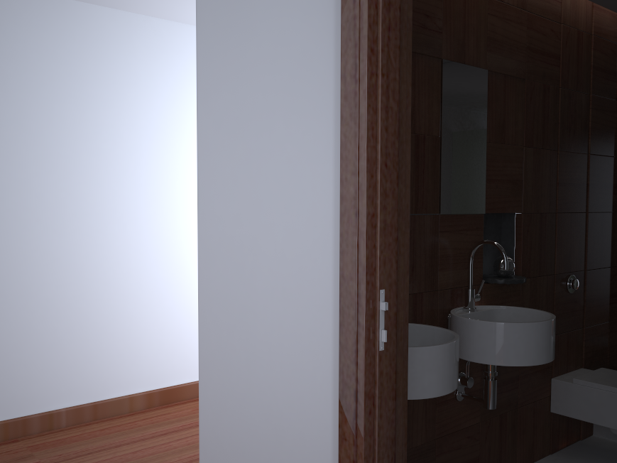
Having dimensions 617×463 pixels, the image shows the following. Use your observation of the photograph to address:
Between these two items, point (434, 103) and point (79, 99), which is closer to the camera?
point (434, 103)

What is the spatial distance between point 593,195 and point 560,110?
1.86 feet

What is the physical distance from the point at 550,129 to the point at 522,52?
43cm

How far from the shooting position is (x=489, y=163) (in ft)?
9.26

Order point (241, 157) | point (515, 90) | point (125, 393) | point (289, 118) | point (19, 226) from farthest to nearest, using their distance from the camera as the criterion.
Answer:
point (125, 393)
point (19, 226)
point (515, 90)
point (241, 157)
point (289, 118)

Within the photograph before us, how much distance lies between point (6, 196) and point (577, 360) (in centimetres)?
324

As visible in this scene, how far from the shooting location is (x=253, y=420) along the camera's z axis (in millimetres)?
1808

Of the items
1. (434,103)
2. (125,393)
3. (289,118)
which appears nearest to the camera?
(289,118)

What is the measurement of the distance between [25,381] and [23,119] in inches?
57.5

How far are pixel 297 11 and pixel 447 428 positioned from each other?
6.20ft

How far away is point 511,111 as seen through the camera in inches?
115

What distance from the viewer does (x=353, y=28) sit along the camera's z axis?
4.52 ft

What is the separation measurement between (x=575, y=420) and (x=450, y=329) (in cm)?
137

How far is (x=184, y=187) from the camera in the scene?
415cm

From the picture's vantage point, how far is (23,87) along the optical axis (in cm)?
350

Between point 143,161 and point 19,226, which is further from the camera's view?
point 143,161

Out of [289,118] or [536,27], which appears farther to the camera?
[536,27]

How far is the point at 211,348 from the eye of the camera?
197 centimetres

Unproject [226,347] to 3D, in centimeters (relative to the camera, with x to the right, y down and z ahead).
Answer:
(-25, 35, 191)

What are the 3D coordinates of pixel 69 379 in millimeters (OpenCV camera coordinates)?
(-1404, 869, 3711)

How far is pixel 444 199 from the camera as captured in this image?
2.61m

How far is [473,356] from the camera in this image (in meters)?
2.43

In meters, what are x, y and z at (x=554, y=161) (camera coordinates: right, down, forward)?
(1.25, -0.35, 3.18)
